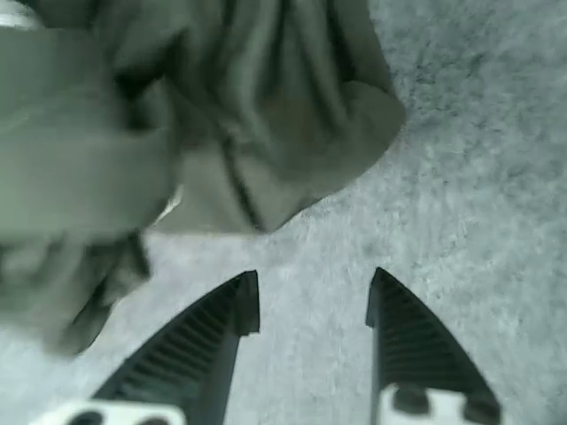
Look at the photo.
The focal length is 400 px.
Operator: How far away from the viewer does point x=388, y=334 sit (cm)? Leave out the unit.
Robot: 9.6
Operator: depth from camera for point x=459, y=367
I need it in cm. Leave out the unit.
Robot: 8.3
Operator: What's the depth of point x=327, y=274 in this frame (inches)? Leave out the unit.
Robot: 7.4
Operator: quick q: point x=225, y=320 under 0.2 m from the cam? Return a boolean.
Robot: True
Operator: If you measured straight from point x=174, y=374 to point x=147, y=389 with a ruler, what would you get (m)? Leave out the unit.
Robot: 0.006
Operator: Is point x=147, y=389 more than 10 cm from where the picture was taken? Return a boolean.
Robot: False
